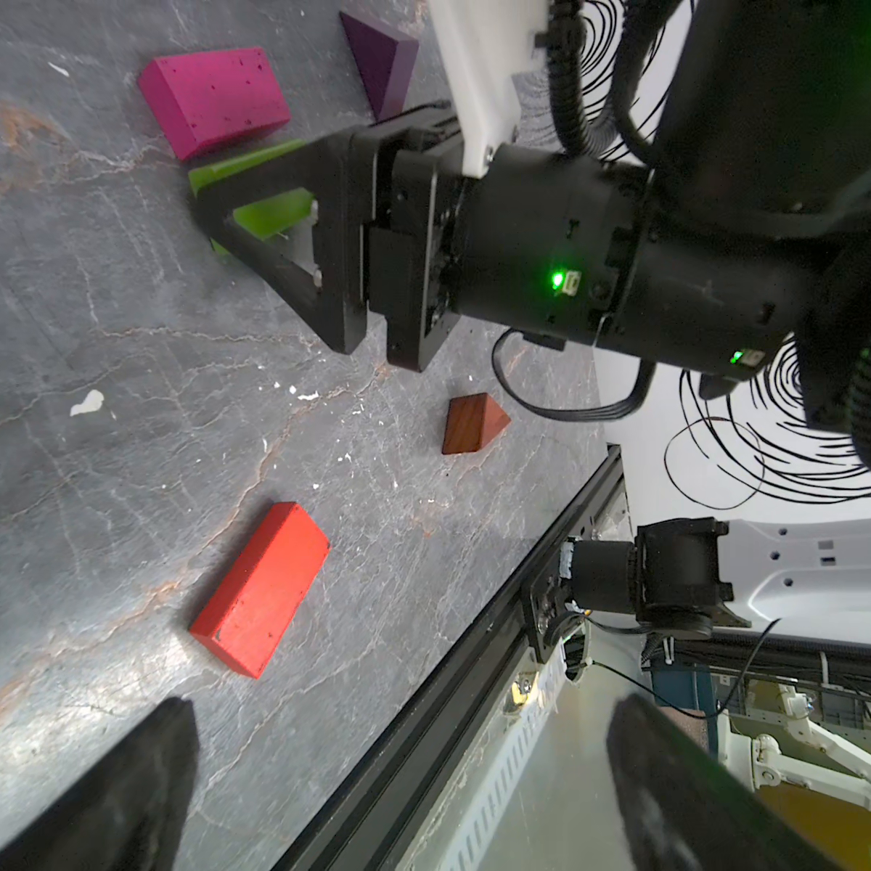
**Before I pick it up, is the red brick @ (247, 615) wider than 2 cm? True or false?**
True

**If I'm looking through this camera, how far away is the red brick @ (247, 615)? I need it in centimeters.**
19 cm

